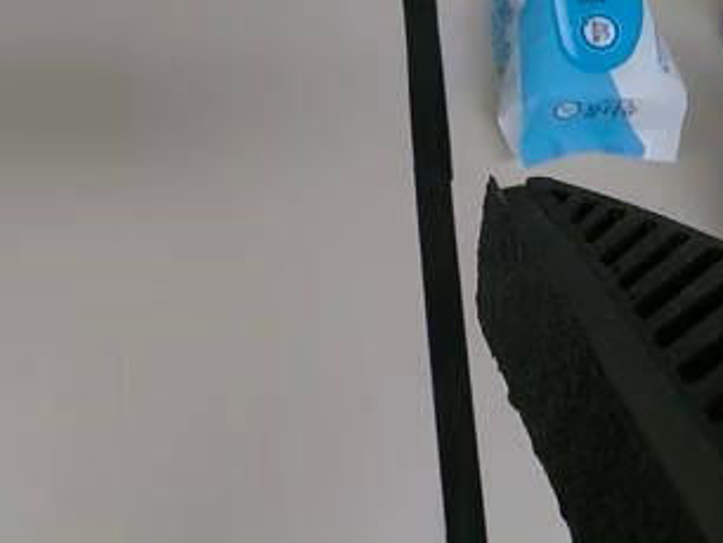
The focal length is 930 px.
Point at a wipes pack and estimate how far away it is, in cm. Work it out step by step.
Location: (591, 83)
Edges: (496, 43), (652, 22)
Span in pixels = √((652 − 496)² + (43 − 22)²) = 157 px
Actual span ≈ 7.5 cm
Depth = focal length × actual span ÷ span in pixels = 930 × 7.5 ÷ 157 = 44.4 cm
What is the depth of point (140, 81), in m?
0.495
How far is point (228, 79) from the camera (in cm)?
49.6
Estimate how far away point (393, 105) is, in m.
0.491
